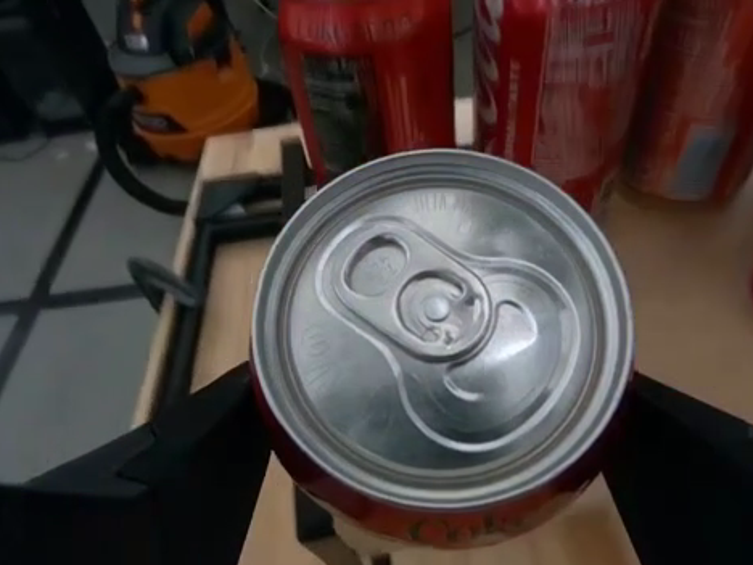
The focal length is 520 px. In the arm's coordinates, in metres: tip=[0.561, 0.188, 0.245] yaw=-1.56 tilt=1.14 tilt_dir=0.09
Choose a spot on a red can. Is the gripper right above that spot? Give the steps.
Red can: pixel (559, 47)
Going straight down, the gripper lands at: (432, 385)
Gap right in the picture ≈ 0.052 m
Gap up in the picture ≈ 0.115 m
Picture right, in the arm's axes = (cos(yaw), sin(yaw)) = (cos(-1.56), sin(-1.56)) = (0.011, -1.000)
Picture up, in the arm's axes = (-sin(yaw), cos(yaw)) = (1.000, 0.011)
Move = gap right × picture right + gap up × picture up = 0.052 × (0.011, -1.000) + 0.115 × (1.000, 0.011) = (0.116, -0.051) m
New position = tip + move = (0.561, 0.188) + (0.116, -0.051) = (0.677, 0.137) m
Length of the move = √(0.116² + (-0.051)²) = 0.127 m
Lined up (within 0.02 m)? 0.127 ≥ 0.02, so no
